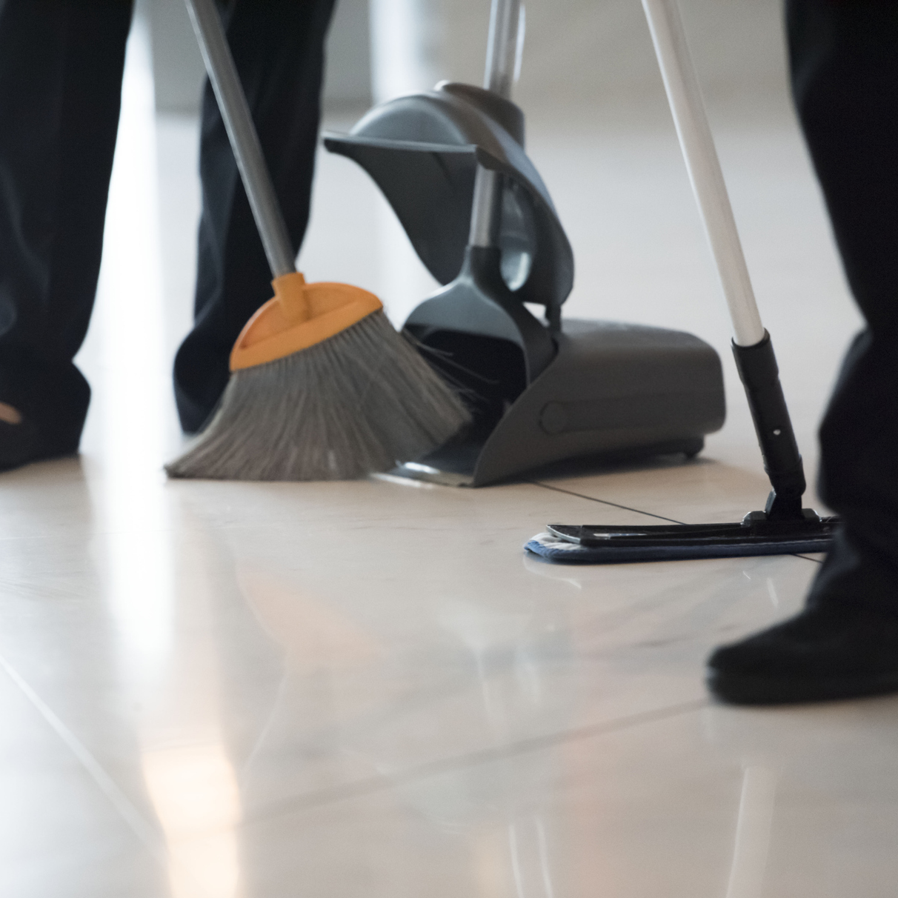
**Question:** Which has the lower depth value, the black shoe near x=845, y=659 or the black mop handle grip near x=772, y=426?
**Answer:** The black shoe

**Question:** Would you mind estimating how wide the black mop handle grip near x=772, y=426 is in feet?
**Answer:** 0.1 ft

**Question:** How far off is the mop head near x=681, y=541 from whoever took this picture in feet?
**Answer:** 7.2 ft

**Question:** i need the depth for the dustpan lid near x=444, y=181
Answer in feet.
**Answer:** 8.5 ft

**Question:** Measure the black mop handle grip near x=772, y=426 for me, longest side. Answer in feet.
**Answer:** 0.5 ft

